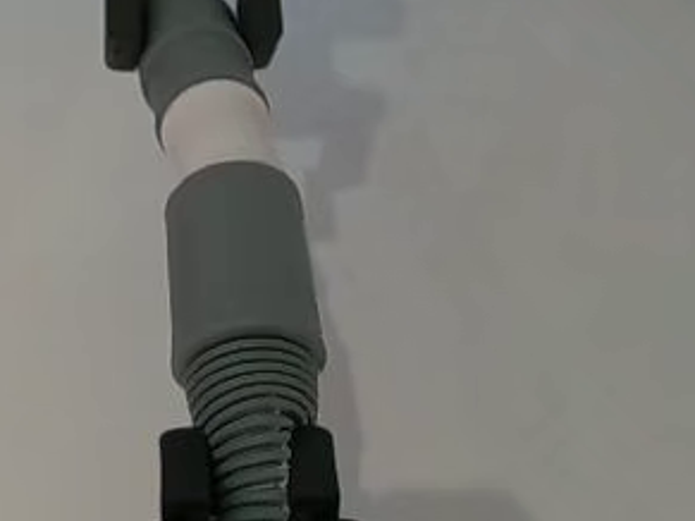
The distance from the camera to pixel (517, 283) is 350 millimetres.
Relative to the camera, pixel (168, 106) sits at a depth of 209 millimetres.
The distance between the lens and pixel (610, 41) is 466 millimetres.
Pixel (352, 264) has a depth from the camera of 342 millimetres.
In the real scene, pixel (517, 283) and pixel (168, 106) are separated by 177 millimetres, point to point.
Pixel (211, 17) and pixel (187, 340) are 89 millimetres apart.
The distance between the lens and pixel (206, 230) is 183 millimetres.
